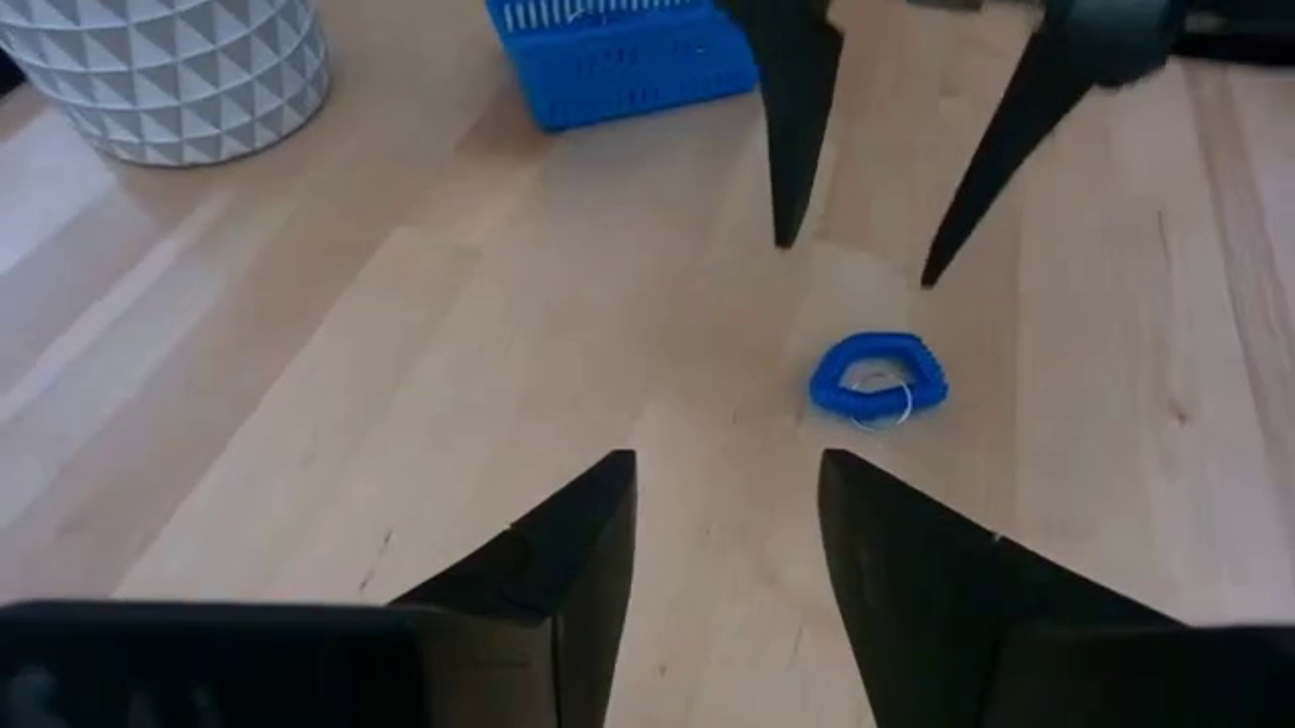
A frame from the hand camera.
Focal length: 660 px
[request] Tell me how long the blue keychain is, end to end. Answer in centimetres. Leave out the unit.
[reply] 5.2
[request] Depth reading at the blue keychain? Answer in centimetres. Leave out the unit.
[reply] 25.6
